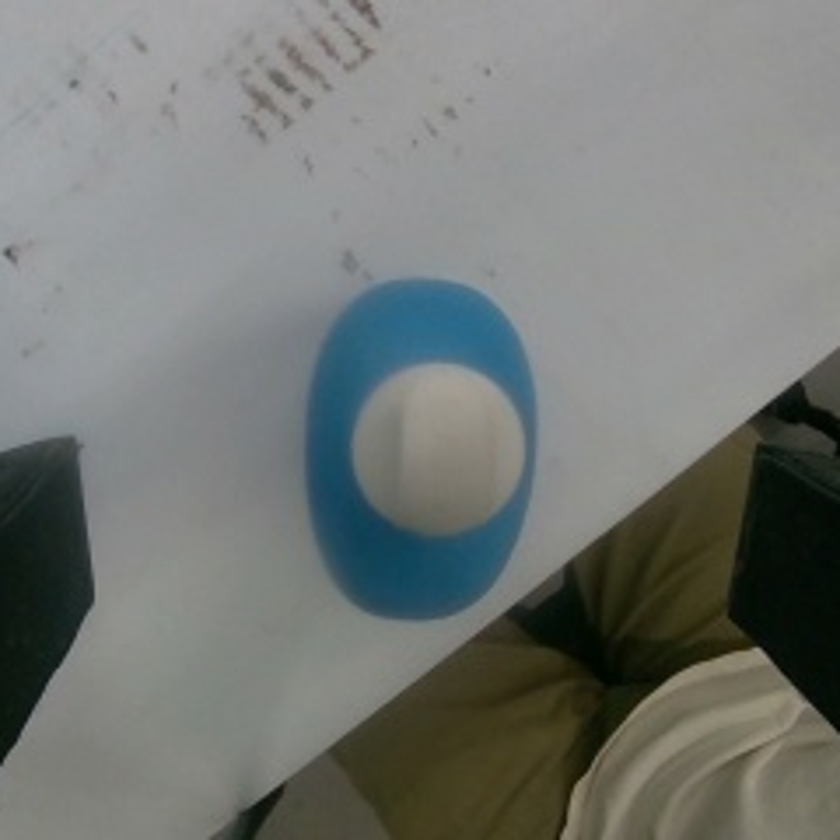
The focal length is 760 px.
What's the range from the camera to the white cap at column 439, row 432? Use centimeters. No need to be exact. 14 centimeters.
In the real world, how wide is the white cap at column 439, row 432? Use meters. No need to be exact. 0.03 meters.
